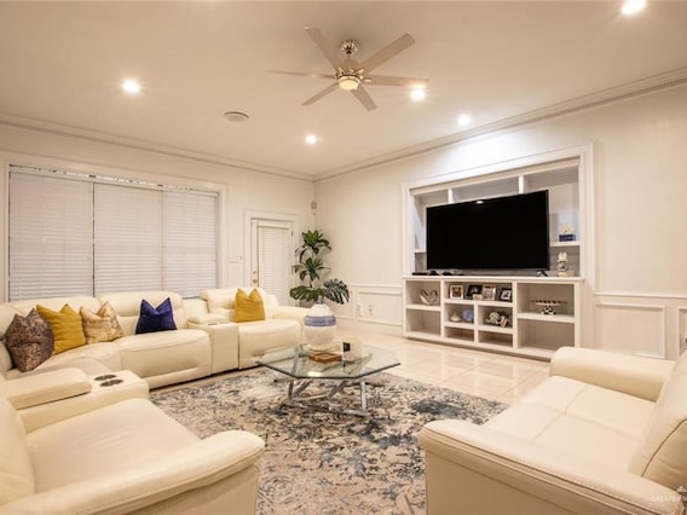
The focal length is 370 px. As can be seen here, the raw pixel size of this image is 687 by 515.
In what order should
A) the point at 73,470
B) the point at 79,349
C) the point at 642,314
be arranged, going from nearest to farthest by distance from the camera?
1. the point at 73,470
2. the point at 79,349
3. the point at 642,314

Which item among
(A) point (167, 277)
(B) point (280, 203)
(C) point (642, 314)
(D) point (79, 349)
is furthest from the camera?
(B) point (280, 203)

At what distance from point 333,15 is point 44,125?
146 inches

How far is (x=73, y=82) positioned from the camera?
3.23 metres

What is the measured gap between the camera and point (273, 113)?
158 inches

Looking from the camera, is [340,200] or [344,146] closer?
[344,146]

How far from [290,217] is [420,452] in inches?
198

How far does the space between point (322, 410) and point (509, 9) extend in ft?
10.1

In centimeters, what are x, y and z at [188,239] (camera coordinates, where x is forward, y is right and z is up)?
(541, -233, 26)

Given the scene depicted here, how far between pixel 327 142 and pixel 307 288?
8.48 feet

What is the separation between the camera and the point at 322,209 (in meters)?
6.83

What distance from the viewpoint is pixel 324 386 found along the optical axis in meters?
3.28

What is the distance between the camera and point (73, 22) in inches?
96.2

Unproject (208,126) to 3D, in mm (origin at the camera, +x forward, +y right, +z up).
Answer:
(4362, -1630, 1583)

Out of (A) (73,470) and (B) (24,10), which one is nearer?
(A) (73,470)

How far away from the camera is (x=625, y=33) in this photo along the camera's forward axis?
2749 millimetres

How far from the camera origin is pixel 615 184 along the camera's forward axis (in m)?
3.79

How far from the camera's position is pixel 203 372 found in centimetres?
352

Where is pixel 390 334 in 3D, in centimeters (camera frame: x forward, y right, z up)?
(573, 72, -120)

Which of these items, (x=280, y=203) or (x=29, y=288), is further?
(x=280, y=203)

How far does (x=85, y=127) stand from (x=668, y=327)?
6.52m

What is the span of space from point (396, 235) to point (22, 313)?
14.7 ft

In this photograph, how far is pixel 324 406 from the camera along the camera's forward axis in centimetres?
278
